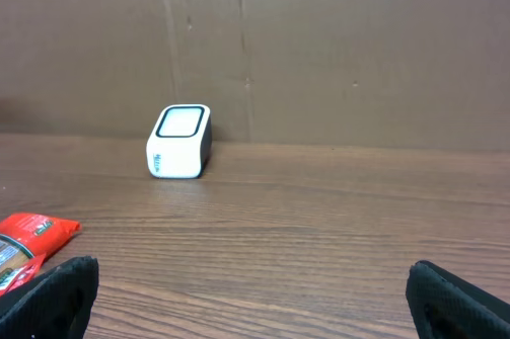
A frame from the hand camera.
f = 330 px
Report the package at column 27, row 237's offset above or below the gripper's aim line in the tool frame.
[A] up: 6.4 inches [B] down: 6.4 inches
B
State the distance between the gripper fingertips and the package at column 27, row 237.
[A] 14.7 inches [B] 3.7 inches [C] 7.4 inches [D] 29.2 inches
A
